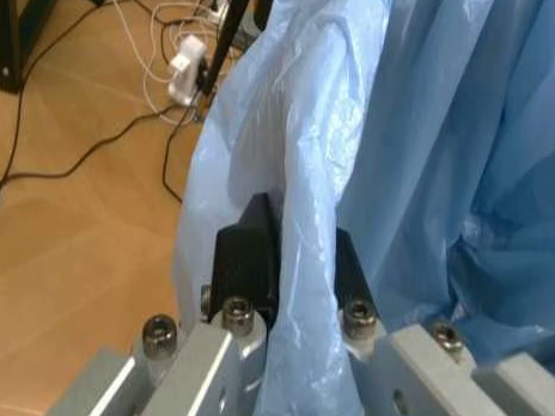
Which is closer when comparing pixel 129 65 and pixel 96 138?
pixel 96 138

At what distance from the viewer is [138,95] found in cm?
124.0

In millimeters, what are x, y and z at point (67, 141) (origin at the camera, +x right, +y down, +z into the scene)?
(-587, -139, 1038)

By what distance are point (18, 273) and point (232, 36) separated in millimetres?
709

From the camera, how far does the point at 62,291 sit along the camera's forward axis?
2.749ft

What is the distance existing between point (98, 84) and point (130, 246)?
47.4 cm

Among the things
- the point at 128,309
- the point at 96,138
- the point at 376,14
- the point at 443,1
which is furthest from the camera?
the point at 96,138

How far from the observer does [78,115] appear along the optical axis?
3.603 ft

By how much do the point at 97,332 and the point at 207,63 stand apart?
29.27 inches

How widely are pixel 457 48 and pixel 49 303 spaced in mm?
894

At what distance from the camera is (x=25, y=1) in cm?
125.2

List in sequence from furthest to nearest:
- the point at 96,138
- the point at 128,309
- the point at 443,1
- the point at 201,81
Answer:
the point at 201,81, the point at 96,138, the point at 128,309, the point at 443,1

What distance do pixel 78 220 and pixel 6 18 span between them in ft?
1.379

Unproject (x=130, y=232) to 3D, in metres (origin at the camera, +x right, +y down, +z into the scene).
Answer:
(-0.384, 0.049, 0.985)

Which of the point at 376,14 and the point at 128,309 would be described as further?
the point at 128,309

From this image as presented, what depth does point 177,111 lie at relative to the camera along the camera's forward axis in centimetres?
127.7

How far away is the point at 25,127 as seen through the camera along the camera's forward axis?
1004 mm

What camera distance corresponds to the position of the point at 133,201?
1035 millimetres

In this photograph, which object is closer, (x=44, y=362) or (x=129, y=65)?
(x=44, y=362)

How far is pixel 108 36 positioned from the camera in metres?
1.319

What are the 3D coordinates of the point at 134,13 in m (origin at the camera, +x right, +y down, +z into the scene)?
(-0.546, -0.555, 1.446)

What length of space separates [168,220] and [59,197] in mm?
279

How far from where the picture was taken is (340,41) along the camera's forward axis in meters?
0.118
